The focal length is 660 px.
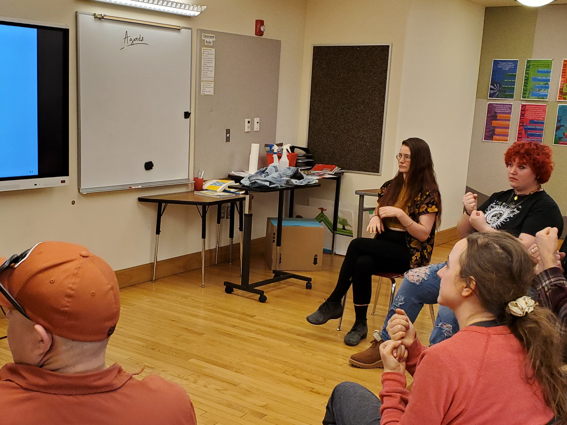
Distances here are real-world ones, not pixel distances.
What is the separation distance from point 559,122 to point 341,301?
4.19 metres

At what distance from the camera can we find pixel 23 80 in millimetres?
3878

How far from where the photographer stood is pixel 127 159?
474cm

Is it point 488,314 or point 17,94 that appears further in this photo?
point 17,94

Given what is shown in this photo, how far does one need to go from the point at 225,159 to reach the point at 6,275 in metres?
4.65

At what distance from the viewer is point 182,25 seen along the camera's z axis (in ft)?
16.5

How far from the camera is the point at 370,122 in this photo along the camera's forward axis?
6209 mm

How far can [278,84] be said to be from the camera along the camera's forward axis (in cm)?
617

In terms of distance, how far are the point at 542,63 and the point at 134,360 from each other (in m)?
5.60

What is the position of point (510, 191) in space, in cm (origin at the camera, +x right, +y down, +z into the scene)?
(118, -11, 357)

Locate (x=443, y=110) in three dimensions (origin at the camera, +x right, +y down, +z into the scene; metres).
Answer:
(1.61, -1.04, 6.87)

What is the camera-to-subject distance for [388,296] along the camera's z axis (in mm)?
5121

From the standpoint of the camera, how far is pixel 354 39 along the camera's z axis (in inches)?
243

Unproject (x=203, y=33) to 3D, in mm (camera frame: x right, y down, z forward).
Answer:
(-638, -1428, 5227)

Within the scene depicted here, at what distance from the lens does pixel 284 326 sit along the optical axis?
14.1ft

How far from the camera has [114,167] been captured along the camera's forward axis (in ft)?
15.2

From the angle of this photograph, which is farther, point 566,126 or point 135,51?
point 566,126

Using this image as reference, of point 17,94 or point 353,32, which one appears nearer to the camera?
point 17,94

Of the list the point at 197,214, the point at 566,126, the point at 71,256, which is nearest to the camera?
the point at 71,256

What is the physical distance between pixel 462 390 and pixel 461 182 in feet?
20.9

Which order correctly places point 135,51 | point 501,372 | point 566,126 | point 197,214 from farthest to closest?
point 566,126 → point 197,214 → point 135,51 → point 501,372

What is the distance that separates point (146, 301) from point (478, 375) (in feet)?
11.4

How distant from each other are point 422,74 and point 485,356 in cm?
519
